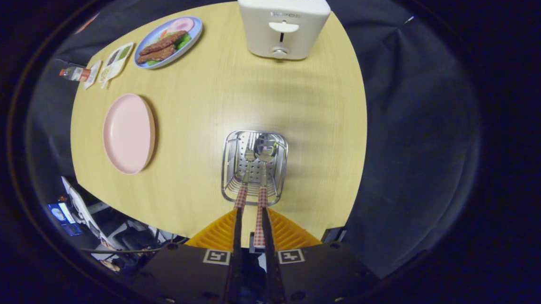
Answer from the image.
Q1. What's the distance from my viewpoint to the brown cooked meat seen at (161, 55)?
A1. around 9.1 inches

